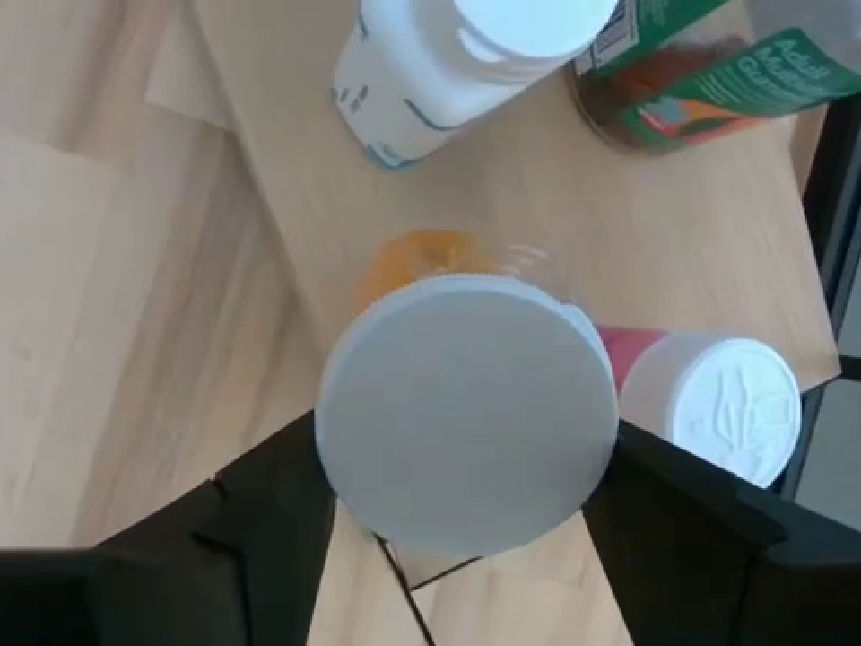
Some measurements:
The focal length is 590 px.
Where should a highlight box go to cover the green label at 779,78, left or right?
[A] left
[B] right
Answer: [B]
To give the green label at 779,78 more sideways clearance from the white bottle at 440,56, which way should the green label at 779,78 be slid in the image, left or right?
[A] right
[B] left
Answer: [A]
